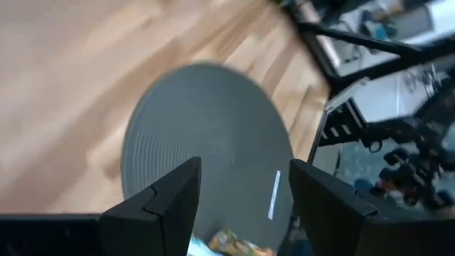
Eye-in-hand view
How far vertically does the bars at (238, 244) sit from the gripper's forward line, in the gripper's own frame?
23.3 cm down
How far in front of the tool tip does the bars at (238, 244) sit along the approach axis, ignoring sideways offset?
approx. 17.8 cm
